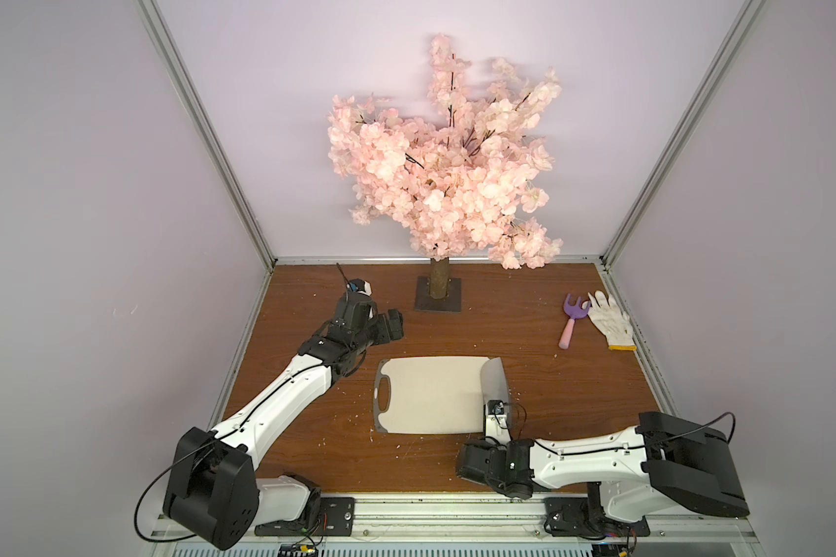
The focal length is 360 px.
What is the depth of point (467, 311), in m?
1.106
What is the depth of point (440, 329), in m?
1.071
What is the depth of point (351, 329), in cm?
64.0
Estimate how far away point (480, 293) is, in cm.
113.7
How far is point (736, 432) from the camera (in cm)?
46.5
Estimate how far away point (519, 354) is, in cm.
100.6
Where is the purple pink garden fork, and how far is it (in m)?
(576, 311), 1.075 m
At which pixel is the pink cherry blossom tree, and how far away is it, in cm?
(463, 177), 65.9 cm
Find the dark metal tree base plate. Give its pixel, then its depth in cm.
(424, 300), 112.5 cm
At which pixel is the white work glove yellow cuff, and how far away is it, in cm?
(617, 326), 105.4 cm
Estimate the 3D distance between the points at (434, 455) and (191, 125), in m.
0.991
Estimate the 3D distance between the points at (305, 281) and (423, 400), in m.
0.581
